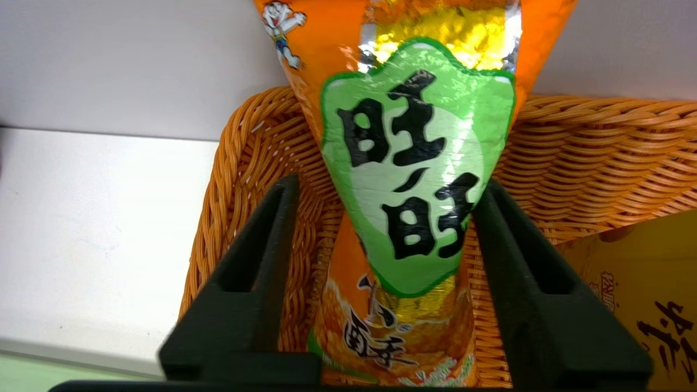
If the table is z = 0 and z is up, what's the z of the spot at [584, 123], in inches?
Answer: 3.4 inches
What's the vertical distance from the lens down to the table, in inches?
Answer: 9.5 inches
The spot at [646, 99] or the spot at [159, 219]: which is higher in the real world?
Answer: The spot at [646, 99]
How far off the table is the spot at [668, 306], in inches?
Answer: 5.4 inches
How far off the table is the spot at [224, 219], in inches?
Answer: 3.5 inches
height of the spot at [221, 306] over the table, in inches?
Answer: 6.6 inches
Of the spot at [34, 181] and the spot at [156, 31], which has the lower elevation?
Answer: The spot at [34, 181]
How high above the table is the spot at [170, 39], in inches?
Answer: 4.7 inches
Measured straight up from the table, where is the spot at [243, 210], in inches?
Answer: 3.1 inches
